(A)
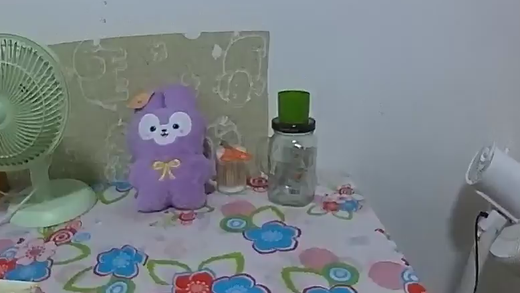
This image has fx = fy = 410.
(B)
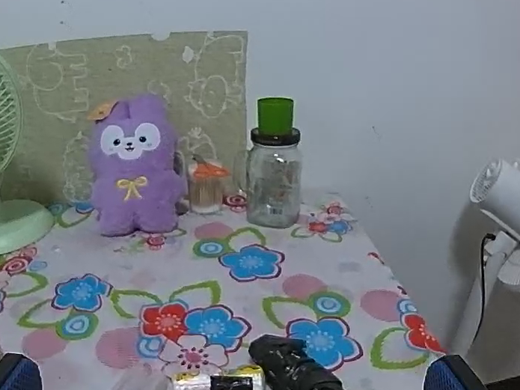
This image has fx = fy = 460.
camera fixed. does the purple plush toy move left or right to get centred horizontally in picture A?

Right.

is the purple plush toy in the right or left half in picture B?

Left.

